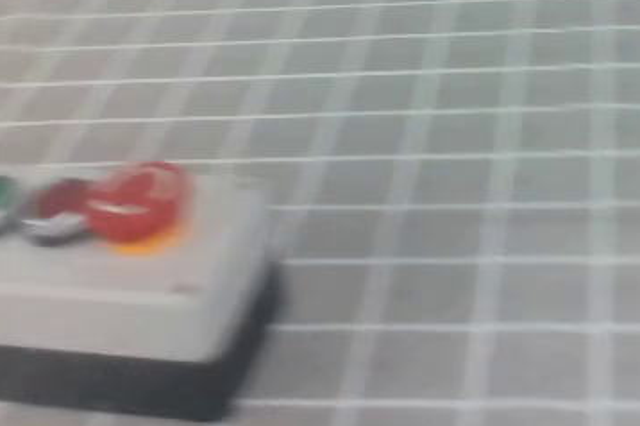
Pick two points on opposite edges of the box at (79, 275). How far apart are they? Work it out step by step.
Physical size ≈ 8.4 cm
Endpoints: (78, 408), (80, 178)
Apparent size = √((80 - 78)² + (408 - 178)²) = 230 px
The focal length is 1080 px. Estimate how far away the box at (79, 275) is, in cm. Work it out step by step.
Distance = focal length · physical size / apparent size = 1080 · 8.4 / 230 = 39.4 cm
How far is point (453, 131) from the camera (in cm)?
50.8
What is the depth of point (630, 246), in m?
0.43
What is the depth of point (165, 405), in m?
0.39
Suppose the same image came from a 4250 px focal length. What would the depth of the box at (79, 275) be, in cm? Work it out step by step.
Distance = focal length · physical size / apparent size = 4250 · 8.4 / 230 = 155.2 cm
